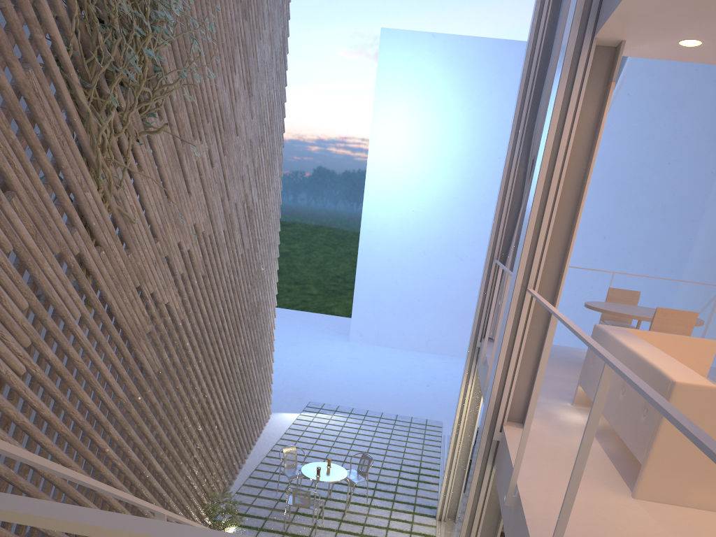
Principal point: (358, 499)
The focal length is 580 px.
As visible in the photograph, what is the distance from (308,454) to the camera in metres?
5.32

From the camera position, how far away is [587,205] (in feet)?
28.6

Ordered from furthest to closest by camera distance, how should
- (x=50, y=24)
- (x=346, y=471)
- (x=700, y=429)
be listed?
(x=346, y=471)
(x=50, y=24)
(x=700, y=429)

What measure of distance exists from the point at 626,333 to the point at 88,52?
2047 millimetres

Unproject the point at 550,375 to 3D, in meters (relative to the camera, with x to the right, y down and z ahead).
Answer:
(1.01, -0.65, 3.01)

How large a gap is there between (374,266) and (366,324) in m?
0.93

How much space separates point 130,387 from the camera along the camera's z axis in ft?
7.74

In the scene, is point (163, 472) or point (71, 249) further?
point (163, 472)

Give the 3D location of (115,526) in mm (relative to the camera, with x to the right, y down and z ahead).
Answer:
(-133, 15, 315)

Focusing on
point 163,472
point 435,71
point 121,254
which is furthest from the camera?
point 435,71

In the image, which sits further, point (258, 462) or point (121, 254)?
point (258, 462)

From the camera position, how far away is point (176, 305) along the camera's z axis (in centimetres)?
279

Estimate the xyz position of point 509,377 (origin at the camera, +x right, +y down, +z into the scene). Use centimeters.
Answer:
(54, -44, 206)

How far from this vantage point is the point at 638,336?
236cm

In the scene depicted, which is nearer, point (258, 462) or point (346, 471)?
point (346, 471)

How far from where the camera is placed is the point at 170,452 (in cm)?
300

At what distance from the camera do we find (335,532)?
4.09 meters

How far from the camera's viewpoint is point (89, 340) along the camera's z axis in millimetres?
2103

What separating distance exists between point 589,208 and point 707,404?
872 centimetres

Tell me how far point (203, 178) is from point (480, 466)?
2.13 meters

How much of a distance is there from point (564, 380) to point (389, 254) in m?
7.34

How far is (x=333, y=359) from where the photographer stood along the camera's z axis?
882 cm

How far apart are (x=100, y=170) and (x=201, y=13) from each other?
142 cm
